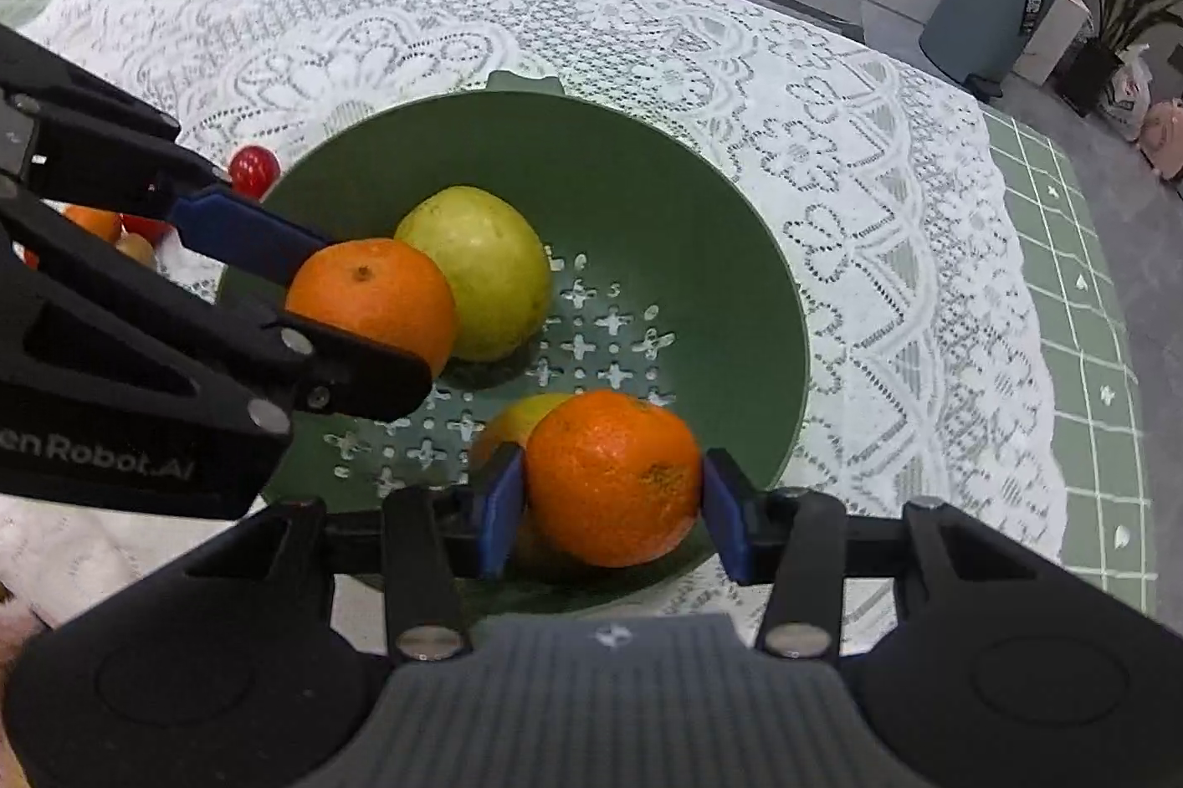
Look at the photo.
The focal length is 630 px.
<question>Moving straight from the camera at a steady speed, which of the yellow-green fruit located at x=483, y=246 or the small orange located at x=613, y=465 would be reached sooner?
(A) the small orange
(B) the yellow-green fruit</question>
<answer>(A)</answer>
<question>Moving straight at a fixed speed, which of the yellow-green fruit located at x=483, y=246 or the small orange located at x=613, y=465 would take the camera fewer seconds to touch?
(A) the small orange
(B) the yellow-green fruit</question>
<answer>(A)</answer>
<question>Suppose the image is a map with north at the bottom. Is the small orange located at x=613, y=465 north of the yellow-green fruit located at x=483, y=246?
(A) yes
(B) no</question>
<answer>(A)</answer>
